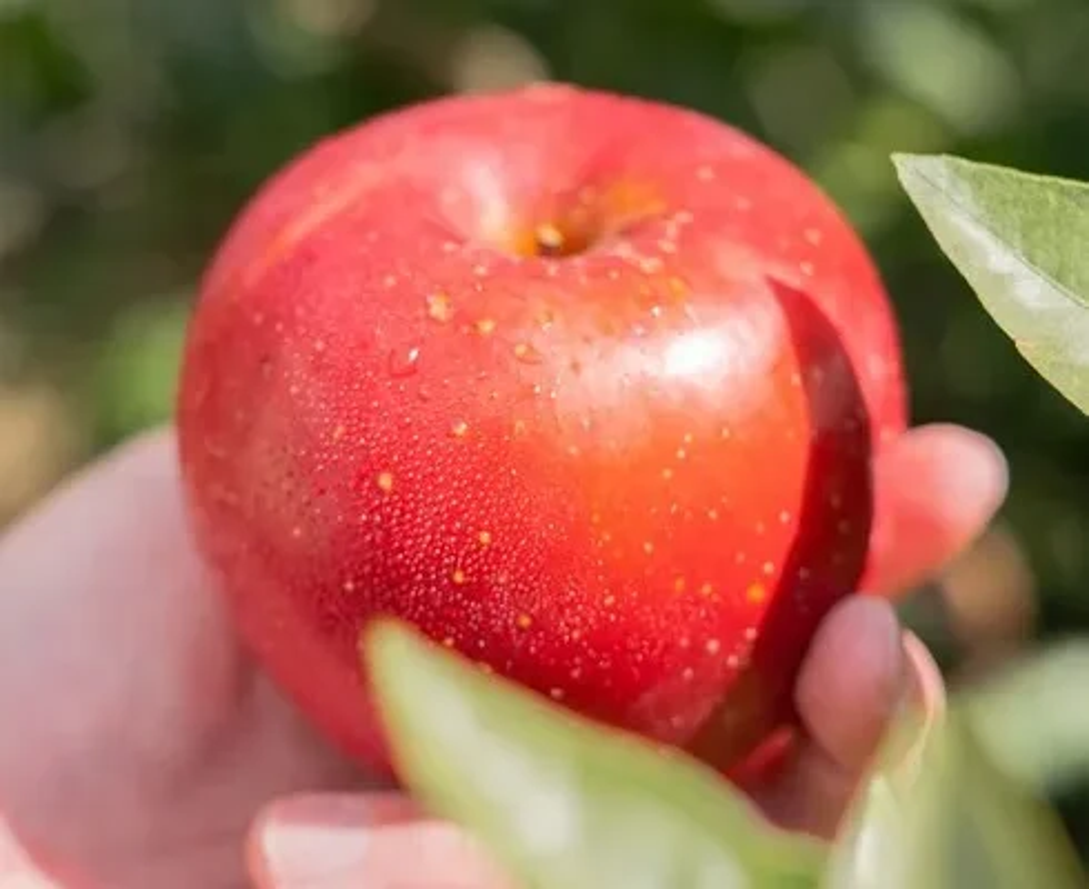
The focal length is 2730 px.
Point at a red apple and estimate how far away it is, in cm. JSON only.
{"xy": [541, 407], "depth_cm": 28.6}
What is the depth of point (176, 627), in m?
0.379
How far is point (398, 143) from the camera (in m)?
0.315
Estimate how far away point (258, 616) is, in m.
0.311
